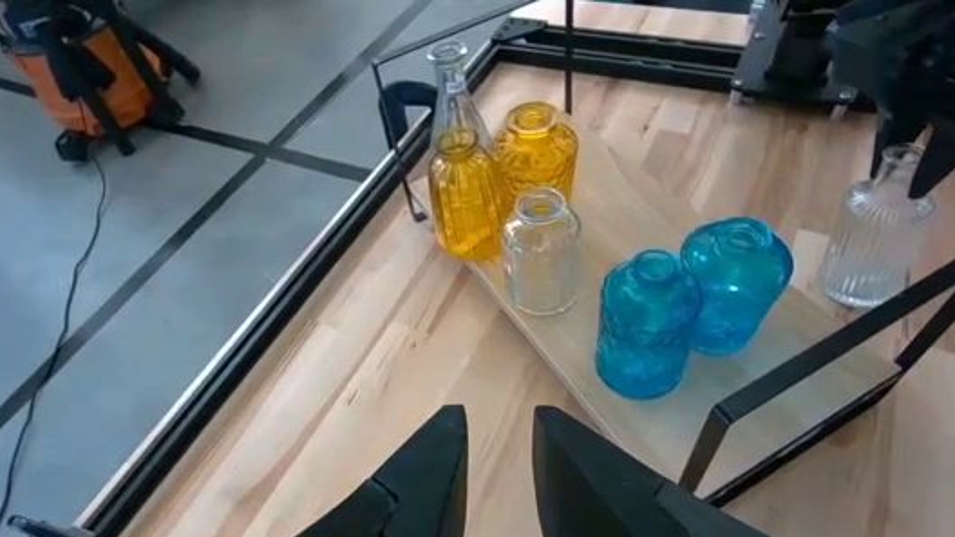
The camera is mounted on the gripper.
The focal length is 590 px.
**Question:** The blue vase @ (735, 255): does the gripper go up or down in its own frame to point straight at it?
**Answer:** In gripper coordinates, the vertical direction toward the blue vase @ (735, 255) is down.

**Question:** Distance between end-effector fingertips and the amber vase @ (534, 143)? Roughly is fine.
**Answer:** 0.40 m in a straight line.

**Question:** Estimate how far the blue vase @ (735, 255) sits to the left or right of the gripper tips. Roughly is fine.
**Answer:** Just about 0.17 m to the right.

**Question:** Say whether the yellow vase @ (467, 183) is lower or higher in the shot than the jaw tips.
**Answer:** The yellow vase @ (467, 183) is higher in the shot.

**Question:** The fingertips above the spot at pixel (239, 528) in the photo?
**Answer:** Yes.

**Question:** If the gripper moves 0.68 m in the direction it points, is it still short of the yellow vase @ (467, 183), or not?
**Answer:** no

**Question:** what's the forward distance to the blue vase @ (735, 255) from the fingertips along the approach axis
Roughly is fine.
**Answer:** About 0.27 m, forward only.

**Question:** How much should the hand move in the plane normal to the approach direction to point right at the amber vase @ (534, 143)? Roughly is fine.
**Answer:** Move the gripper 0.05 m to the right and 0.04 m up.

